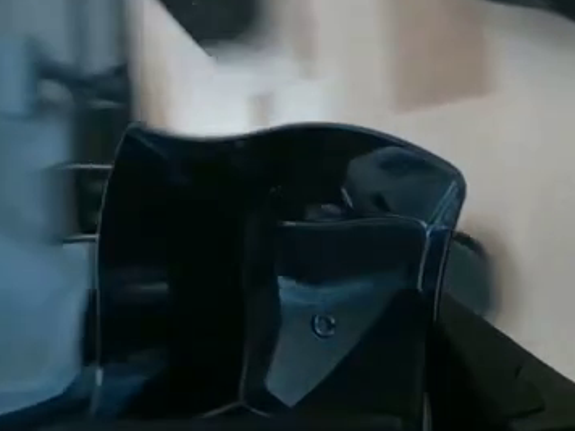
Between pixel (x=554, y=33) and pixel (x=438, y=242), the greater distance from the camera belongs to pixel (x=554, y=33).
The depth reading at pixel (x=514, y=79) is 20 cm.
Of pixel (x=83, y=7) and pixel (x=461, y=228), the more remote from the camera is pixel (x=83, y=7).
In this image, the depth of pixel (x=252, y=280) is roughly 13 cm.
